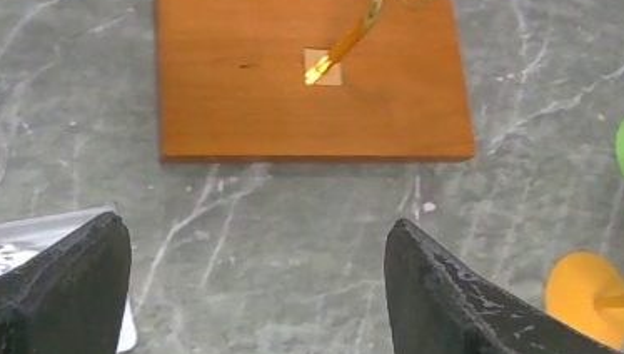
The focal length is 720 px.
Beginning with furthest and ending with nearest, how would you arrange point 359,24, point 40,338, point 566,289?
point 566,289, point 359,24, point 40,338

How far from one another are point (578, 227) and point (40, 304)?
1.623 ft

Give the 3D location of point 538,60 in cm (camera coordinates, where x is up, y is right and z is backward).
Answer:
(9.0, 17.4, -55.8)

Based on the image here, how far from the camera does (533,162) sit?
53.4cm

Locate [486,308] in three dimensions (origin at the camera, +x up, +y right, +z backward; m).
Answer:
(-0.017, 0.023, -0.097)

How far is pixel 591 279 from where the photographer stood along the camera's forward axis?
0.53 meters

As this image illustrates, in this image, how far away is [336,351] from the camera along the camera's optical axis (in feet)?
1.46

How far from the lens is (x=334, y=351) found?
44.5 centimetres

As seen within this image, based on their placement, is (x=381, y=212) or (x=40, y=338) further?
(x=381, y=212)

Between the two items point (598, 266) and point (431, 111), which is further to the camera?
point (598, 266)

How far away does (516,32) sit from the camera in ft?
1.83

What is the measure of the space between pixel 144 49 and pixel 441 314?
1.250 feet

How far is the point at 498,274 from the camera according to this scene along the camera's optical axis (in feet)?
1.64

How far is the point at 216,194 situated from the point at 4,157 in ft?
0.41

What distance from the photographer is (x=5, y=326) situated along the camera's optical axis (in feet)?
0.28

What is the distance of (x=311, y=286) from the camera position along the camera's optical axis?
17.67 inches

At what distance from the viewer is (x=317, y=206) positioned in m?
0.46

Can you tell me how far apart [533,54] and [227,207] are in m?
0.28

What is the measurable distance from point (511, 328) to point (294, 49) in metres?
0.39

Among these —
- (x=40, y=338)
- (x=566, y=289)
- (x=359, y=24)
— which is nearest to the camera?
(x=40, y=338)

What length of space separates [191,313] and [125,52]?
6.42 inches

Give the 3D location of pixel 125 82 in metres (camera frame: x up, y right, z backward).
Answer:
(0.058, -0.114, -0.435)

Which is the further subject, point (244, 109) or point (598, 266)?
point (598, 266)
